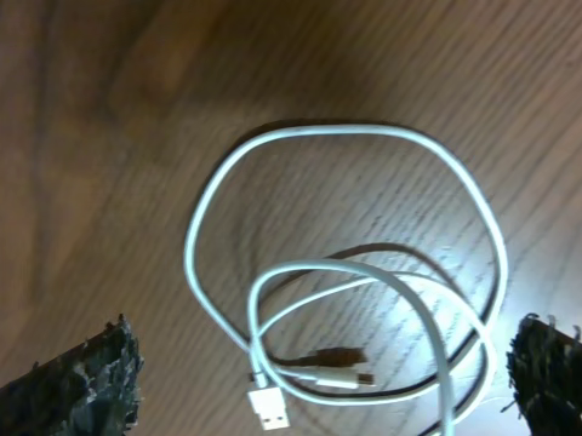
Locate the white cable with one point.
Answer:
(344, 273)

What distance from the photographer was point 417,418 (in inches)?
6.90

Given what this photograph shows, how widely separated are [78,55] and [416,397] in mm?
186

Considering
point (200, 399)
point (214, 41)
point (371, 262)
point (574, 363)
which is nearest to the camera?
point (574, 363)

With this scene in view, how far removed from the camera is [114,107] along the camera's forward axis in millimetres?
135

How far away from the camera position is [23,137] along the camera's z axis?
0.140 metres

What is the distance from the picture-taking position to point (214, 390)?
0.574 ft

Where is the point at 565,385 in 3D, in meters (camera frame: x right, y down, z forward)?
(0.049, 0.030, 0.066)

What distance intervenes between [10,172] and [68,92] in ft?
0.123

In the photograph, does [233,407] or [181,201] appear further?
[233,407]

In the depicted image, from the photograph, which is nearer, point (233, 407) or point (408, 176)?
point (408, 176)

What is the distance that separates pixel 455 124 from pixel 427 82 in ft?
0.057

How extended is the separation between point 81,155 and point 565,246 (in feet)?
0.598

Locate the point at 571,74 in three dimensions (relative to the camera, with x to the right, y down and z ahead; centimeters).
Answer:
(9.4, -4.8, 12.4)

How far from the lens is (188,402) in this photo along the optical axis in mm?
178

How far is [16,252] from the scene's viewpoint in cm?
15.6

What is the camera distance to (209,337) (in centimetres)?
16.5

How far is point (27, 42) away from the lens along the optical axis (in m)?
0.129
